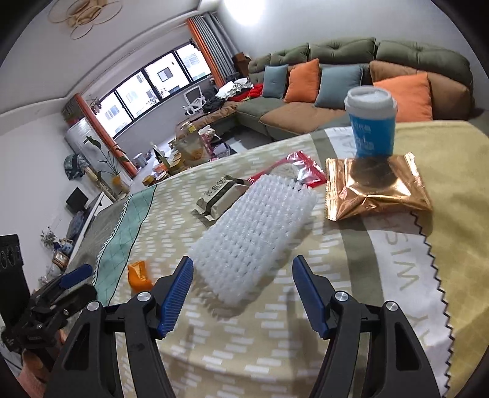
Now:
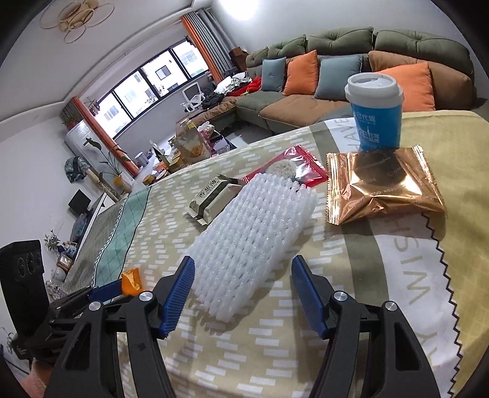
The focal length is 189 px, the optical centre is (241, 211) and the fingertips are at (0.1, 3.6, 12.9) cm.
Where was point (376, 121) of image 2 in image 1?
[371, 131]
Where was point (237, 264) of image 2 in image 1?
[246, 252]
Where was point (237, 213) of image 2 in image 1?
[245, 209]
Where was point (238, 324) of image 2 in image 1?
[245, 309]
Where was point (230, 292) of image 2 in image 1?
[239, 278]
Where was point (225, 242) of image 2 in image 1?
[234, 234]
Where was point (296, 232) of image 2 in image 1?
[298, 226]
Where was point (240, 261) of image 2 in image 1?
[248, 250]
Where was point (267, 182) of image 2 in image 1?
[272, 183]
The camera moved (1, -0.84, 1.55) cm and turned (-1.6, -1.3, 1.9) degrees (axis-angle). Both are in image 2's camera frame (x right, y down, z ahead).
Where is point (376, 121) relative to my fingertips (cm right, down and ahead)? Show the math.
Match in image 1: (371, 131)
Lens distortion: too large to triangulate
Estimated depth: about 11.7 cm
Right of the camera: about 11.6 cm
Down from the camera: about -7.7 cm
From the fingertips = (right, down, depth) - fingertips = (11.6, -7.7, 11.7) - (0.1, 3.6, 12.9) = (11.5, -11.3, -1.2) cm
Would the fingertips close on that exact spot? no
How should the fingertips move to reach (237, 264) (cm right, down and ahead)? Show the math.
Match in image 1: (246, 252)
Lens distortion: small
With the camera's turn undone = (246, 252) rotated by (1.6, 1.3, -1.9) degrees = (252, 246)
Shift in y = 246 - 264 = -18 px
Pixels from centre = 246 - 211 = 35 px
Depth = (focal length * move down - pixels from centre * move ahead) / shift = (189 * (-0.84) - 35 * 1.55) / (-18) = (-158.76 - 54.25) / (-18) = -213.01 / (-18) = 11.8 cm
Right of the camera = (x - centre x) * depth / focal length = (237 - 241) * 11.8 / 189 = -0.2 cm
Down from the camera = (y - centre y) * depth / focal length = (264 - 211) * 11.8 / 189 = 3.3 cm
From the fingertips = (right, down, depth) - fingertips = (-0.2, 3.3, 11.8) - (0.1, 3.6, 12.9) = (-0.3, -0.3, -1.1) cm
Would the fingertips close on that exact spot? yes
